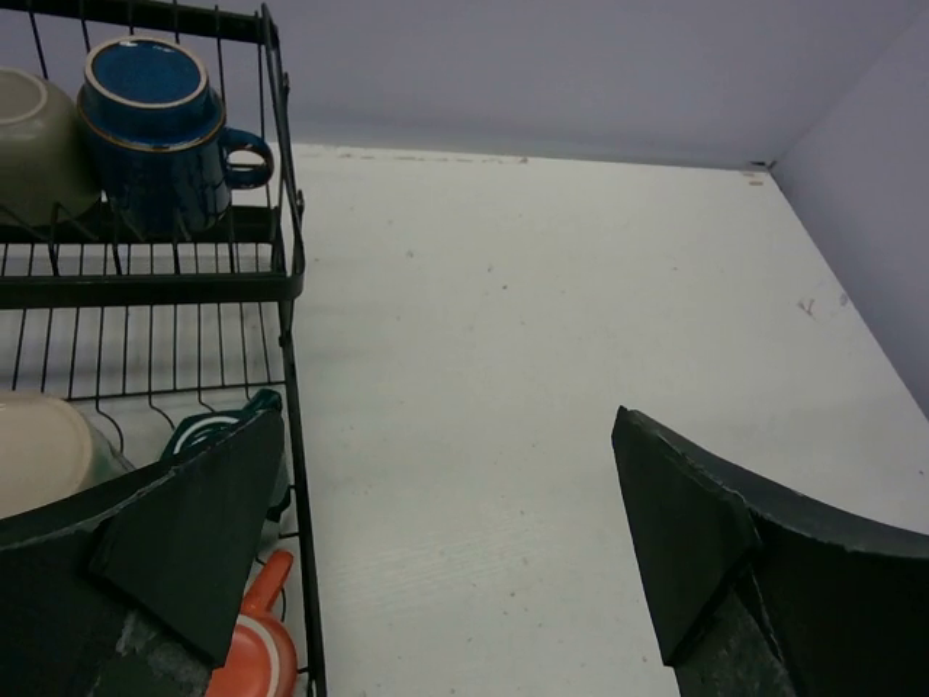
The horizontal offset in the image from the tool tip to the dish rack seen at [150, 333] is 264 mm to the left.
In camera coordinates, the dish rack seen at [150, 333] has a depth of 475 mm.
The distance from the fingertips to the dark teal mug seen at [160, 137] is 220 mm.
